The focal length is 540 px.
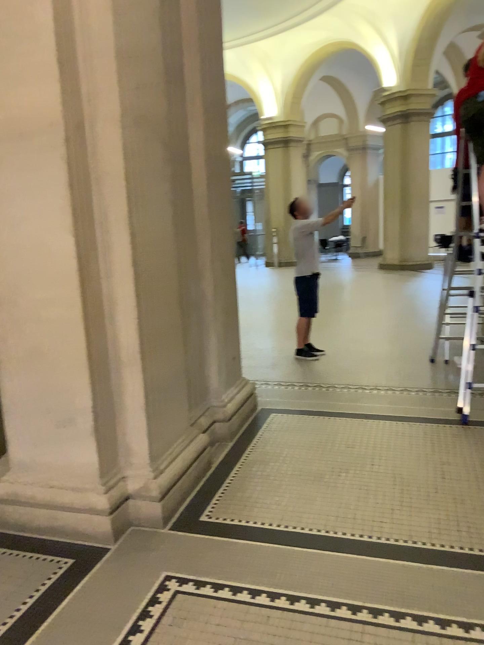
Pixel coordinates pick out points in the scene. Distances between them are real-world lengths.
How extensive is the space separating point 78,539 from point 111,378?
79 cm

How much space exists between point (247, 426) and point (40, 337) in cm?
187

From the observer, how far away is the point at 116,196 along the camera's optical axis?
255 centimetres

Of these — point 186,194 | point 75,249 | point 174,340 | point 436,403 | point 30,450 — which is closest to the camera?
point 75,249

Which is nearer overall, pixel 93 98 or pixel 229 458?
pixel 93 98

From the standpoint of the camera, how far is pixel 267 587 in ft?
7.26

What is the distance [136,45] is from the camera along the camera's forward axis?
8.37 feet

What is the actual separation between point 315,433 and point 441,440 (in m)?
0.83

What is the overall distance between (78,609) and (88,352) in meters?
1.09

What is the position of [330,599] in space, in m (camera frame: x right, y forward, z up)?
(0.35, 2.12, -1.11)

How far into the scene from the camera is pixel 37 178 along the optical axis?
7.99ft

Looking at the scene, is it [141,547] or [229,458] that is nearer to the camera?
[141,547]

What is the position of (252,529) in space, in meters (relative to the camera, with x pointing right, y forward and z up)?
(0.04, 2.63, -1.03)

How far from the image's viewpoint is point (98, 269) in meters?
2.61

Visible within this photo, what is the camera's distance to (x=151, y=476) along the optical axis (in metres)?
2.80

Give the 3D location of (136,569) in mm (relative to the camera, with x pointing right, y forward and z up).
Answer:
(-473, 2371, -1102)

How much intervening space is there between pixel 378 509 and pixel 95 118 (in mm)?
2374

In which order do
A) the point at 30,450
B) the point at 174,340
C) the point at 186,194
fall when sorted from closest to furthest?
the point at 30,450, the point at 174,340, the point at 186,194

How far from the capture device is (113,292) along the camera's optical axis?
2613mm

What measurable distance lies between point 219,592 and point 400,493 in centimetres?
119

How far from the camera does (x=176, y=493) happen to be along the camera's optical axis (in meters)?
2.94

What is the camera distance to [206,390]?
144 inches
